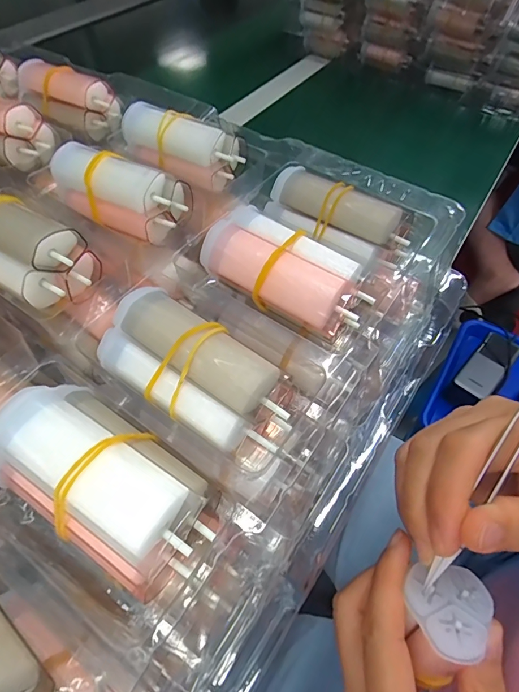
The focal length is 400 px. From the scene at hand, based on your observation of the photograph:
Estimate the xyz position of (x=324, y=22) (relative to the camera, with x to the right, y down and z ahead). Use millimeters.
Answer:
(91, -452, 557)

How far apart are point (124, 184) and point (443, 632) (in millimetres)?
232

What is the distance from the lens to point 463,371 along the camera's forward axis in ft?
1.843

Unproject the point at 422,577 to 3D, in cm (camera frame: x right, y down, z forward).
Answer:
(7.0, 10.0, 17.2)

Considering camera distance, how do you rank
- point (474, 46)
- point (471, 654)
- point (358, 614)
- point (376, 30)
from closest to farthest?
point (471, 654)
point (358, 614)
point (474, 46)
point (376, 30)

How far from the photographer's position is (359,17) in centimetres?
53.0

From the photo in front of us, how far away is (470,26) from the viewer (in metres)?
0.454

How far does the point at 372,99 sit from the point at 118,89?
42.1 centimetres

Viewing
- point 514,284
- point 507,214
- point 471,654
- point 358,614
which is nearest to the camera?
point 471,654

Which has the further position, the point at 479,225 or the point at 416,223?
the point at 479,225

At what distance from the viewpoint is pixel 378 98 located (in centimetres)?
56.0

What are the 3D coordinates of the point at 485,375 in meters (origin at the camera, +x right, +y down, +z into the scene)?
(0.321, 0.041, 0.567)

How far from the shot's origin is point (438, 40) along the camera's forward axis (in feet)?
1.604

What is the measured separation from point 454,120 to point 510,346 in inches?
13.14

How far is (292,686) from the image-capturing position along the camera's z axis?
324 mm

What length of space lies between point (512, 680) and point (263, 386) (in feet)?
0.895

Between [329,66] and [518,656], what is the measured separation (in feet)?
2.246

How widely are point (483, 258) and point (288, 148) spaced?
101.5cm

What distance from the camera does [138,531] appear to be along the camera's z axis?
10.2 cm

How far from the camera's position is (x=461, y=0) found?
43.6 centimetres

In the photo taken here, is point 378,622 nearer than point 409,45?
Yes

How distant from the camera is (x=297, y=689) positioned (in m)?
0.322
